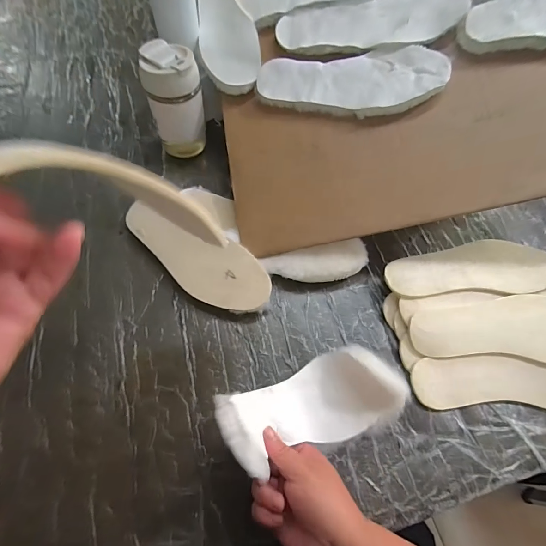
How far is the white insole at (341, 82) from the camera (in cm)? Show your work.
Edge pixels: (256, 94), (450, 75)
Real span ~ 27.0 cm
Span in the image = sqrt((450 - 256)**2 + (94 - 75)**2) = 195 px
Focal length ~ 330 px
Depth = focal length * real span / span in the image = 330 * 27.0 / 195 = 45.7 cm
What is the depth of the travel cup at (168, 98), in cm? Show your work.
Edge pixels: (156, 38), (195, 156)
Real span ~ 19.5 cm
Span in the image = sqrt((195 - 156)**2 + (156 - 38)**2) = 124 px
Depth = focal length * real span / span in the image = 330 * 19.5 / 124 = 51.9 cm
